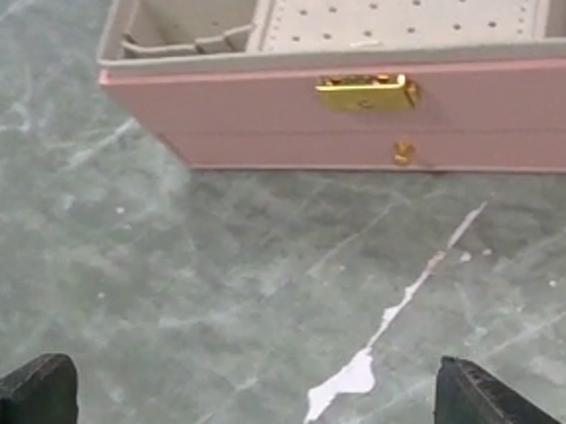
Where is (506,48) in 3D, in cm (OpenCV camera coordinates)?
(7.1, -5.2, 27.7)

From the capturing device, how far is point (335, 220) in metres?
0.37

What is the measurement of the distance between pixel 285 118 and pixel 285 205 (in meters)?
0.05

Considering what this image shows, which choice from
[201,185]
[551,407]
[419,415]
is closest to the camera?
[551,407]

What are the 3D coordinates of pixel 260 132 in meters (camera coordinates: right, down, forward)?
(-0.010, -0.033, 0.361)

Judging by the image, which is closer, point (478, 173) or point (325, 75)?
point (325, 75)

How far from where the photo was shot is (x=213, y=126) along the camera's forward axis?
0.36 metres

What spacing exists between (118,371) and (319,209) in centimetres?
11.7

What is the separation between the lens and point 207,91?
1.104 feet

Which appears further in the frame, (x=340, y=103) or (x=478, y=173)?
(x=478, y=173)

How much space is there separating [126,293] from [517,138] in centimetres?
19.2

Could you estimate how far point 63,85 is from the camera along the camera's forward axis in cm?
47.8

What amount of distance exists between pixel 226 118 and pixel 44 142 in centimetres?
15.4

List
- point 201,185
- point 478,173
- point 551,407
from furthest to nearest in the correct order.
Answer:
point 201,185 > point 478,173 > point 551,407

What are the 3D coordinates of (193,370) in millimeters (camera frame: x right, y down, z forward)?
(-39, 69, 368)

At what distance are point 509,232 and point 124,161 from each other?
19.9 centimetres

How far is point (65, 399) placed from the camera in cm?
15.0

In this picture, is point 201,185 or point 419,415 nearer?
point 419,415

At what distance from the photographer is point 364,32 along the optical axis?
313 millimetres

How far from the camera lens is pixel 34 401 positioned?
129 millimetres

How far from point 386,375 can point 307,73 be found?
12.0cm

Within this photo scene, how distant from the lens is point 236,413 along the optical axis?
0.35 m

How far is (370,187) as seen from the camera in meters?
0.37
